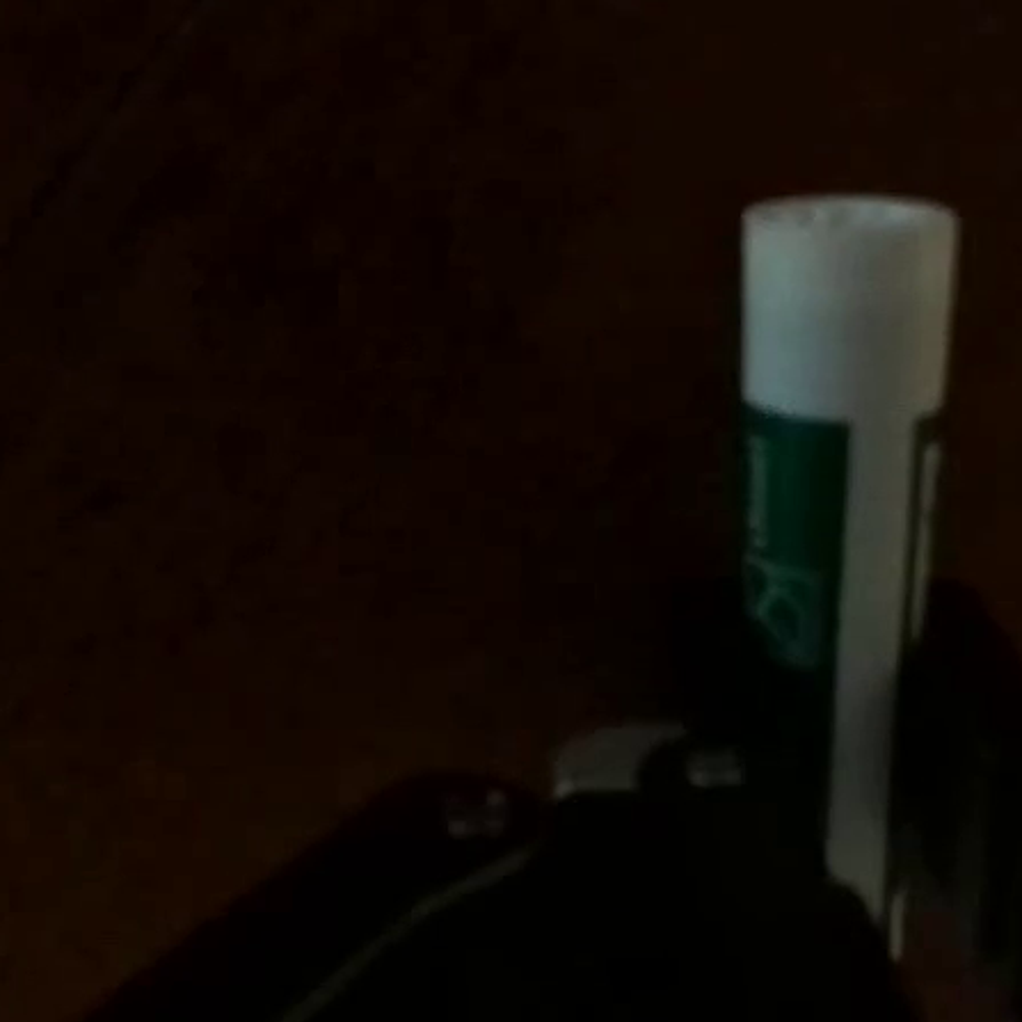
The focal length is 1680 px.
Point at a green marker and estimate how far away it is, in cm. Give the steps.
Position in the image: (851, 257)
Endpoints: (744, 556), (929, 556)
Span in pixels = 929 - 744 = 185 px
True span ≈ 1.6 cm
Distance = focal length × true span / span in pixels = 1680 × 1.6 / 185 = 14.5 cm
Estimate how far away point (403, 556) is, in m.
0.17
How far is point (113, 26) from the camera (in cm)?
15.0
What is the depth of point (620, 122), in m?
0.16
